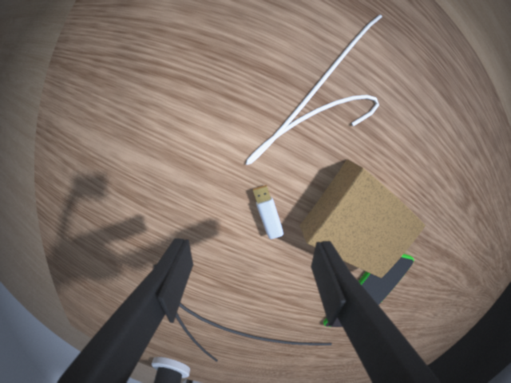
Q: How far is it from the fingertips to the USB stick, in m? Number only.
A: 0.071
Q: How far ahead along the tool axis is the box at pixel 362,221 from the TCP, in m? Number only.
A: 0.050
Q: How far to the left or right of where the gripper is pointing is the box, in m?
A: 0.090 right
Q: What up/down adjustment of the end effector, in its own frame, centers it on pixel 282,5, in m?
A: 0.166 up
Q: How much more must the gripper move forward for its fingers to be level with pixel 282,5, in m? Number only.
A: 0.081
